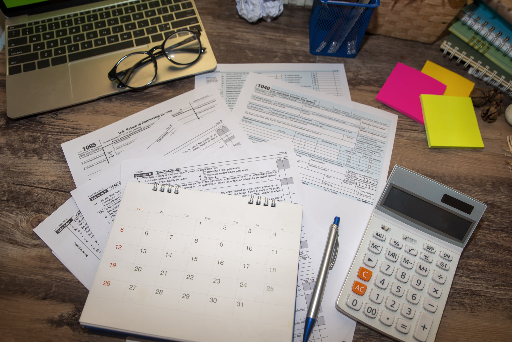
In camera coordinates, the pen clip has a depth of 38.8 centimetres.
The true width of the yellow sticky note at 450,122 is 8.5 centimetres.
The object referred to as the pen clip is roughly 4.6 centimetres long.
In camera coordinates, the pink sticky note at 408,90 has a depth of 47.1 centimetres.
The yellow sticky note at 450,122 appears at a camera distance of 45.2 centimetres.
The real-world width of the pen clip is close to 0.4 centimetres.
